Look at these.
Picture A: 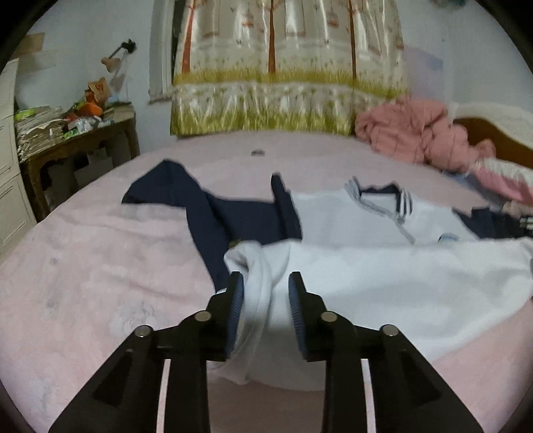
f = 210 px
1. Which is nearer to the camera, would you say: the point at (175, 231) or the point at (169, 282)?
The point at (169, 282).
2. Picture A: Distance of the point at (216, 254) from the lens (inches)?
9.8 inches.
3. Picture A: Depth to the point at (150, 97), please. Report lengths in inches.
44.1 inches.
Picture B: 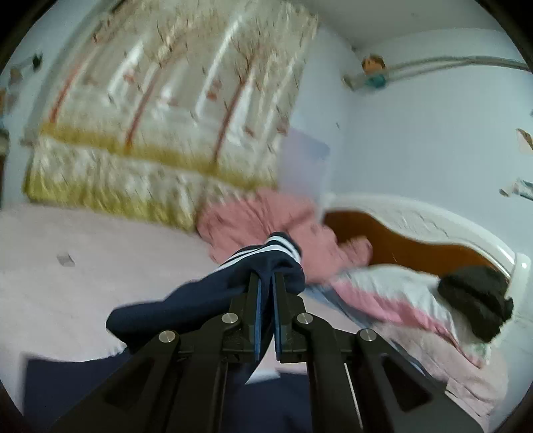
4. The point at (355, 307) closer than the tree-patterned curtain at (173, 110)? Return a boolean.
True
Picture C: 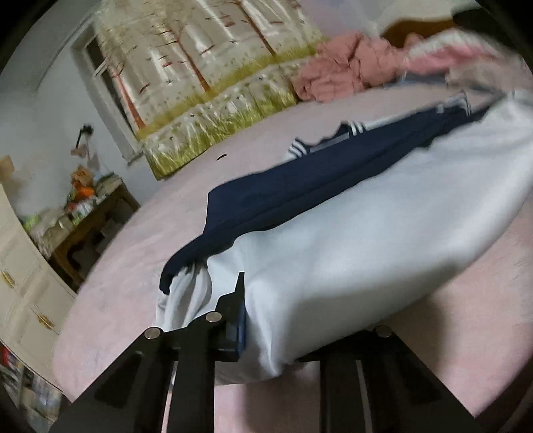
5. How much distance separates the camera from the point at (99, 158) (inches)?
51.8 inches.
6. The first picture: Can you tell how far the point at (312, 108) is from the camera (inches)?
42.8 inches.
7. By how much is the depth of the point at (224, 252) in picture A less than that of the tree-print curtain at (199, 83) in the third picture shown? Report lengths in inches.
34.7 inches.
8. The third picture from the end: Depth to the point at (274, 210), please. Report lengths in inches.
12.9 inches.
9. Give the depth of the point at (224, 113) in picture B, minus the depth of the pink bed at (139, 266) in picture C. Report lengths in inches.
25.8 inches.
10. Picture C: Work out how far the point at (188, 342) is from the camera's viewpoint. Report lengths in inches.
2.4 inches.
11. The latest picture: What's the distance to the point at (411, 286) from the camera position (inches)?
2.7 inches.
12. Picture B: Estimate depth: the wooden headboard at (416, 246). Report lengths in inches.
32.9 inches.
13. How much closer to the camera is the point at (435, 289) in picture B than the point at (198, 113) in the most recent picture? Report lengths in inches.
30.8 inches.
